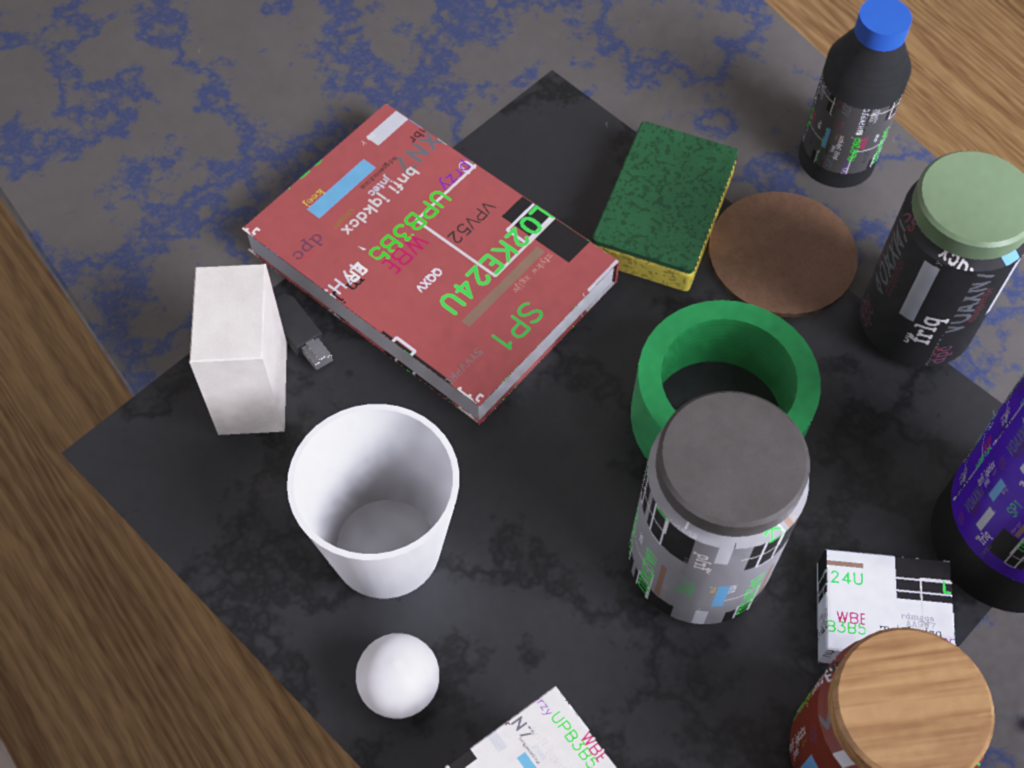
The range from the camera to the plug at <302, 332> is 80.5 centimeters.
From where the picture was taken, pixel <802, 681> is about 71.6 centimeters away.
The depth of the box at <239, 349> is 71.3 centimeters.
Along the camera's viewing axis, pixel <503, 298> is 80.4 centimeters out.
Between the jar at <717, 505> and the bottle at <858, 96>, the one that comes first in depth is the jar.
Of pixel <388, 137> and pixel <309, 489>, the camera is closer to pixel <309, 489>.
